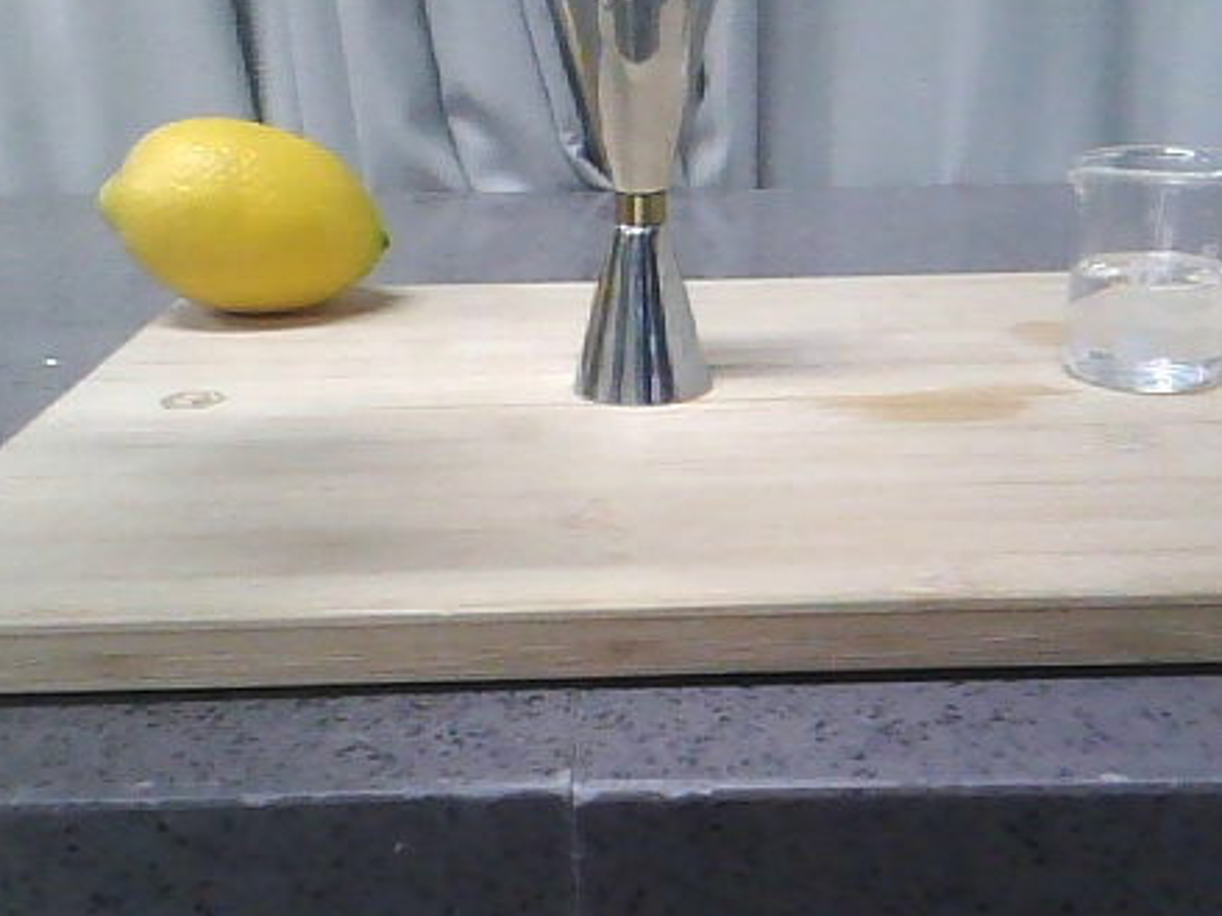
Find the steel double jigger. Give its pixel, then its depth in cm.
(641, 20), 34.8 cm
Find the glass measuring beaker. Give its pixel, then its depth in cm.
(1145, 316), 37.3 cm
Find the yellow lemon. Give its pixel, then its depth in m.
(237, 215), 0.437 m
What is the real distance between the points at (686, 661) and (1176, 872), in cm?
9.9
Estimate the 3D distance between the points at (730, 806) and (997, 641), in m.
0.066
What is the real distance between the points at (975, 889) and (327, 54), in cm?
68.9
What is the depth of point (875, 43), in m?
0.833
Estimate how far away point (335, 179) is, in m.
0.454
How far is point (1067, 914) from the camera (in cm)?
25.3
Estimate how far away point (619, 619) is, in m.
0.269
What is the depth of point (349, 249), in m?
0.455
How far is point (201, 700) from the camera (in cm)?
27.0
